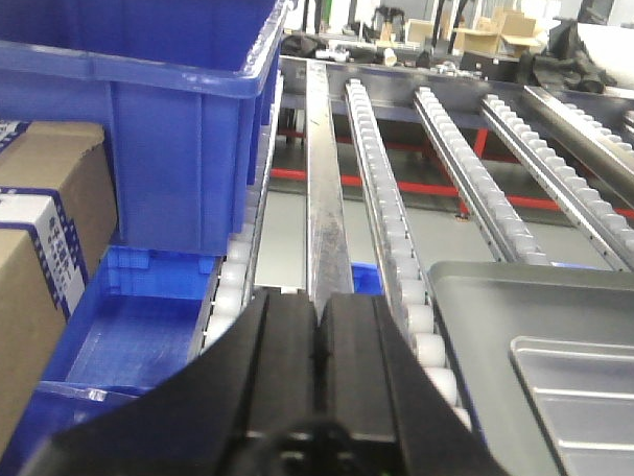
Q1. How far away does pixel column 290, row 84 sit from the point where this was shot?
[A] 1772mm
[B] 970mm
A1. B

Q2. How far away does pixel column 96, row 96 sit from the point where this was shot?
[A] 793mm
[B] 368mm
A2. B

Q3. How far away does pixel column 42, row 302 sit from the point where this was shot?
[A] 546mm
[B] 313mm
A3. B

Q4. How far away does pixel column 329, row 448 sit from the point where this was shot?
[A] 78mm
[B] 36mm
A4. A

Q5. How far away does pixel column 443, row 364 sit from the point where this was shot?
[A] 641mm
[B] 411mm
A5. B

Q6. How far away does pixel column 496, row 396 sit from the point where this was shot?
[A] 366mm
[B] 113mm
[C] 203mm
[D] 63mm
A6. A

